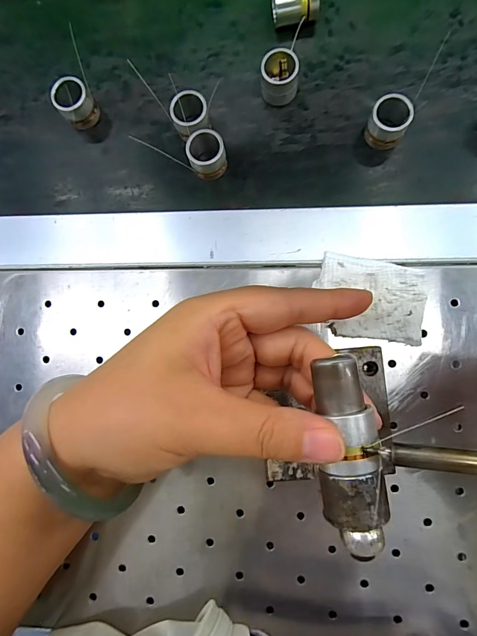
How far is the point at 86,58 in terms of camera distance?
0.268 m

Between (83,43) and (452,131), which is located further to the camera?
(83,43)

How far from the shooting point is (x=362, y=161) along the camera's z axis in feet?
0.798

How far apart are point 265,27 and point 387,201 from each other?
157 millimetres

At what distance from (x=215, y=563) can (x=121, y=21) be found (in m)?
0.398

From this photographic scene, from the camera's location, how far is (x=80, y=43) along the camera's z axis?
26.9cm

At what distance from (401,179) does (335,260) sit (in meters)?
0.075

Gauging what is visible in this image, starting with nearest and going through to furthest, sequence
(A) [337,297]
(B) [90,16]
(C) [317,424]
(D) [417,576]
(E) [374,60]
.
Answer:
(C) [317,424]
(A) [337,297]
(D) [417,576]
(E) [374,60]
(B) [90,16]

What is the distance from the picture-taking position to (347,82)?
249 millimetres

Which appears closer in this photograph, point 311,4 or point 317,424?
point 317,424

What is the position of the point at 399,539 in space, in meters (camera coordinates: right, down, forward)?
(0.102, 0.140, 0.223)

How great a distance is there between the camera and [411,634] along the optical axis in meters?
0.220

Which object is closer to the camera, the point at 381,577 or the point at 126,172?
the point at 381,577

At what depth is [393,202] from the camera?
0.239 m

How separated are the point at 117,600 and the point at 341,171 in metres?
0.327

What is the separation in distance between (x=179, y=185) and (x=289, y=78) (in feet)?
0.332

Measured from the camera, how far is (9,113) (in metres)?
0.269

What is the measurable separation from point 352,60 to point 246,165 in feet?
0.344

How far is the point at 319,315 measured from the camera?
6.66 inches

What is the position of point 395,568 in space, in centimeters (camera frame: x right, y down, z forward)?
(9.8, 15.7, 22.1)

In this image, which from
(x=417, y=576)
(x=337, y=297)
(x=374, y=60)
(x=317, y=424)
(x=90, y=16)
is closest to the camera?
(x=317, y=424)

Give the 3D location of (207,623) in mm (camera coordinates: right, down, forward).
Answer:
(-14, 137, 159)

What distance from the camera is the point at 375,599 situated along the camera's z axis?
221mm
